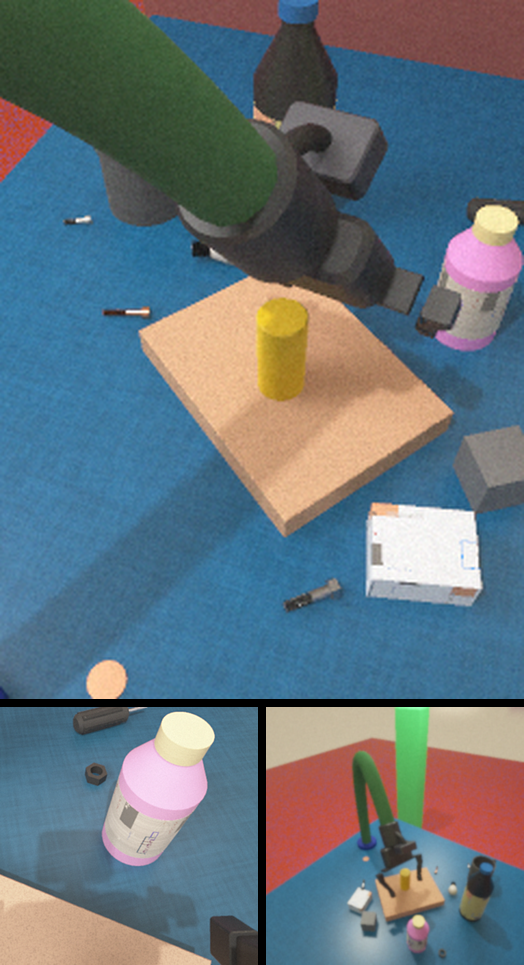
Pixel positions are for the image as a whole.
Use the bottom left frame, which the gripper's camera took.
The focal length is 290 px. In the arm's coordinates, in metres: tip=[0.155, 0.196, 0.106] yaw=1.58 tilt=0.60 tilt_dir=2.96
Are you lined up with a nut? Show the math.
Nut: at (97, 770)
Spot straight below the gripper: (74, 962)
Error right in the image ≈ 0.028 m
Error up in the image ≈ 0.180 m
Image right, in the arm's axes = (cos(yaw), sin(yaw)) = (cos(1.58), sin(1.58)) = (-0.009, 1.000)
Image up, in the arm's axes = (-sin(yaw), cos(yaw)) = (-1.000, -0.009)
Move = error right × image right + error up × image up = 0.028 × (-0.009, 1.000) + 0.180 × (-1.000, -0.009) = (-0.180, 0.026) m
Goal = tip + move = (0.155, 0.196) + (-0.180, 0.026) = (-0.025, 0.222) m
Length of the move = √((-0.180)² + 0.026²) = 0.182 m
Lined up (within 0.02 m)? 0.182 ≥ 0.02, so no
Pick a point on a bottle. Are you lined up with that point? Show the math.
Bottle: at (157, 790)
Spot straight below the gripper: (74, 962)
Error right in the image ≈ 0.046 m
Error up in the image ≈ 0.086 m
Image right, in the arm's axes = (cos(yaw), sin(yaw)) = (cos(1.58), sin(1.58)) = (-0.009, 1.000)
Image up, in the arm's axes = (-sin(yaw), cos(yaw)) = (-1.000, -0.009)
Move = error right × image right + error up × image up = 0.046 × (-0.009, 1.000) + 0.086 × (-1.000, -0.009) = (-0.086, 0.045) m
Goal = tip + move = (0.155, 0.196) + (-0.086, 0.045) = (0.069, 0.241) m
Length of the move = √((-0.086)² + 0.045²) = 0.097 m
Lined up (within 0.02 m)? 0.097 ≥ 0.02, so no
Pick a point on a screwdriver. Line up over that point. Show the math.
Screwdriver: at (102, 717)
Spot straight below the gripper: (74, 962)
Error right in the image ≈ 0.033 m
Error up in the image ≈ 0.243 m
Image right, in the arm's axes = (cos(yaw), sin(yaw)) = (cos(1.58), sin(1.58)) = (-0.009, 1.000)
Image up, in the arm's axes = (-sin(yaw), cos(yaw)) = (-1.000, -0.009)
Move = error right × image right + error up × image up = 0.033 × (-0.009, 1.000) + 0.243 × (-1.000, -0.009) = (-0.243, 0.031) m
Goal = tip + move = (0.155, 0.196) + (-0.243, 0.031) = (-0.088, 0.227) m
Length of the move = √((-0.243)² + 0.031²) = 0.245 m
Lined up before the move (within 0.02 m)? 0.245 ≥ 0.02, so no
